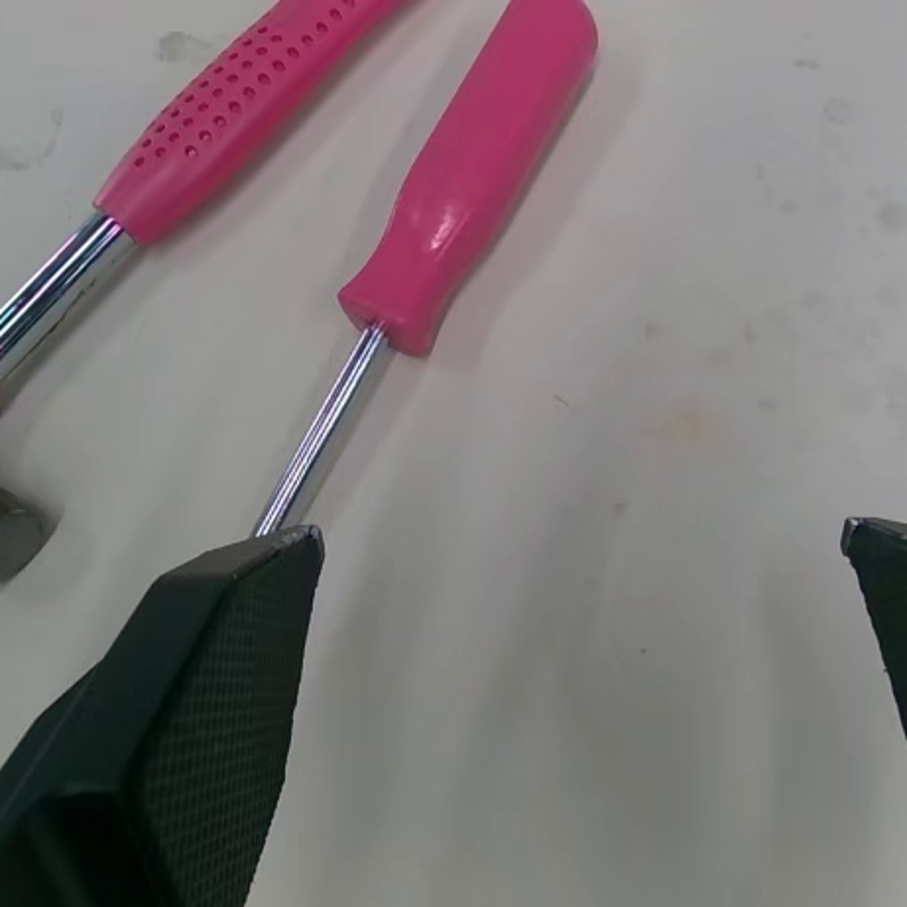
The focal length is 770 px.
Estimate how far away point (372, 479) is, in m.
0.153
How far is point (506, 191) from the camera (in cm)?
15.8
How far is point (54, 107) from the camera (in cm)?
18.7
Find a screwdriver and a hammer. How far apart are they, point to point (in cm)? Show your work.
Screwdriver: pixel (465, 176), depth ≈ 15.5 cm
Hammer: pixel (211, 128), depth ≈ 16.6 cm
Difference across the image ≈ 5.8 cm
Depth difference = 16.6 − 15.5 = 1.1 cm
Total distance = √(difference across the image² + depth difference²) = √(5.8² + 1.1²) = 5.9 cm
